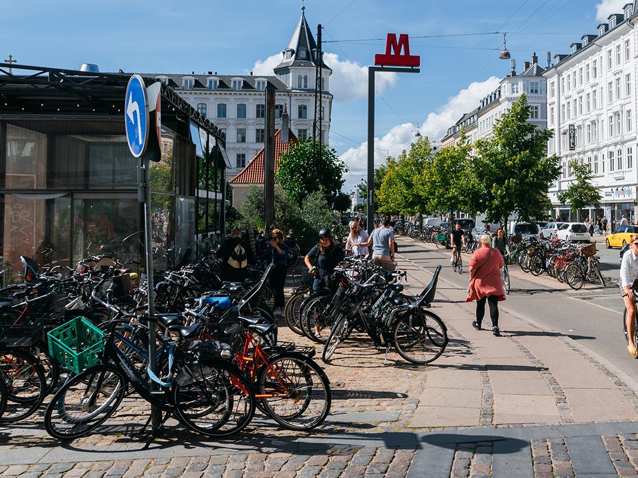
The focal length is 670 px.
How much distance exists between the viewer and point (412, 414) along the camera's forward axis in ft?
19.6

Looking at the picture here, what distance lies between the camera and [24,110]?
16404mm

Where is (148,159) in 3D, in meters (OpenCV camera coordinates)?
(-1.30, -0.61, 5.08)

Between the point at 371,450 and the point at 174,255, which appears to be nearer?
the point at 371,450

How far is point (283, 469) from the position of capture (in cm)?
473

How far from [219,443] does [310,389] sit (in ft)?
2.82

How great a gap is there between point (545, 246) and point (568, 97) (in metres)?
52.6

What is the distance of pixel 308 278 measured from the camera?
1202 cm

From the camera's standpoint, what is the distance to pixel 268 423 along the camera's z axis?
581 centimetres

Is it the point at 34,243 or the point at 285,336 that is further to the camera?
the point at 34,243

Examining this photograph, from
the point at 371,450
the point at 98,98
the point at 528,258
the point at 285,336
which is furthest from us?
the point at 528,258

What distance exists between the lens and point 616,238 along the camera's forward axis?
36.0 meters

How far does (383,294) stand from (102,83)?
8.51 meters

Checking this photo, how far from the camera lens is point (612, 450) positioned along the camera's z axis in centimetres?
497

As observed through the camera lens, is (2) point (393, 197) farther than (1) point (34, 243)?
Yes

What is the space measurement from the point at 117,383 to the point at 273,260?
6.50 meters

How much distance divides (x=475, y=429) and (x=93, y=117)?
9693mm

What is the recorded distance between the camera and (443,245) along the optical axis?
38209 millimetres

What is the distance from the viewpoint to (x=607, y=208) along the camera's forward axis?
2281 inches

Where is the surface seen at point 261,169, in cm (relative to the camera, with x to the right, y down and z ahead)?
(-368, -447, 4270)

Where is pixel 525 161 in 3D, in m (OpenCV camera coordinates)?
(7.62, -2.85, 24.41)

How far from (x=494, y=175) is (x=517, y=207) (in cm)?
157

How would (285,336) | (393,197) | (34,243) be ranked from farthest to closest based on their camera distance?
(393,197), (34,243), (285,336)
